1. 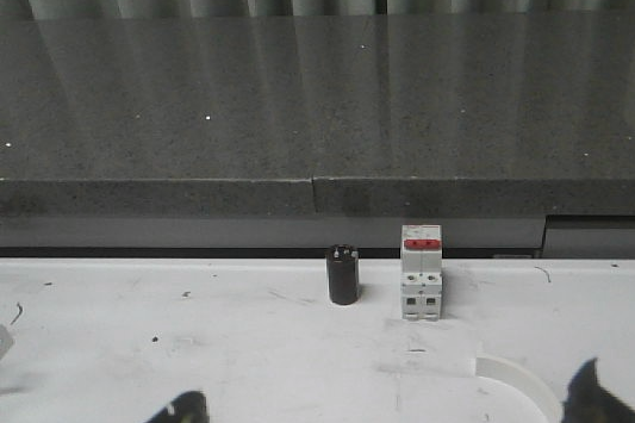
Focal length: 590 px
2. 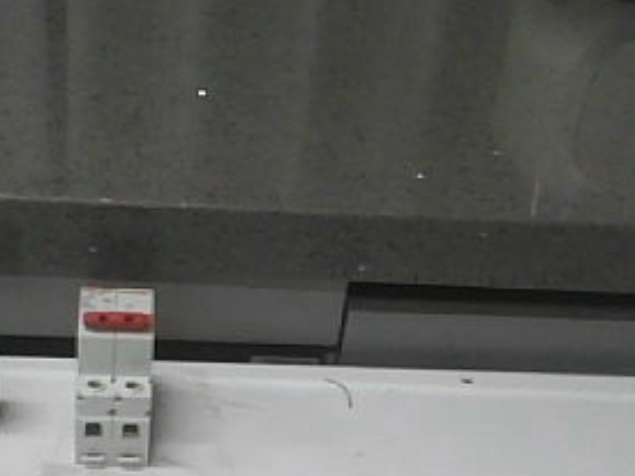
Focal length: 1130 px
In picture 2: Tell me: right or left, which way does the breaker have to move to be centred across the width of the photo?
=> Right.
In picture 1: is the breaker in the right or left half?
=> Right.
